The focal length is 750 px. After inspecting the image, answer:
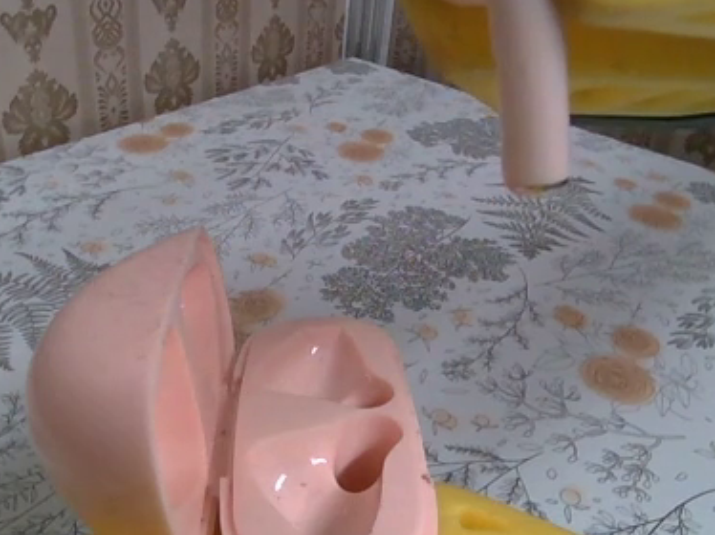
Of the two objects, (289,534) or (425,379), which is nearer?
(289,534)

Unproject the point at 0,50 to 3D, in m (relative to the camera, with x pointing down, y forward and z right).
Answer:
(-0.161, 0.533, -0.265)

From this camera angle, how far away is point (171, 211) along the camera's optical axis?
514 millimetres

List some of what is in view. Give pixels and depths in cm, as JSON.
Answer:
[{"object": "lid", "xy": [127, 396], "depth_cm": 6.1}, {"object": "pink case", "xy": [318, 511], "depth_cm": 7.6}]

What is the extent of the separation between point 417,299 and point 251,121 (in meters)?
0.296

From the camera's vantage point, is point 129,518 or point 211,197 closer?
point 129,518

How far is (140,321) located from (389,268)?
1.360 feet

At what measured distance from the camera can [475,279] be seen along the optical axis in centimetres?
48.1

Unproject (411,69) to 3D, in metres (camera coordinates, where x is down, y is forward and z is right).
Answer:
(-0.235, 0.886, 0.064)

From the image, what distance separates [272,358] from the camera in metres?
0.093

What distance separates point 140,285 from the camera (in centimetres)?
7.5

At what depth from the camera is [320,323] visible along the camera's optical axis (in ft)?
0.327

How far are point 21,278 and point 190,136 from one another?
0.782ft

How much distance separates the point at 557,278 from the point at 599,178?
0.592ft

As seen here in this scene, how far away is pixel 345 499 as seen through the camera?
7.8 cm

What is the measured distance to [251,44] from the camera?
75.3cm

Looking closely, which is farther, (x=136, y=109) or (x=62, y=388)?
(x=136, y=109)

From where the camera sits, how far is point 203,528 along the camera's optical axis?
69mm
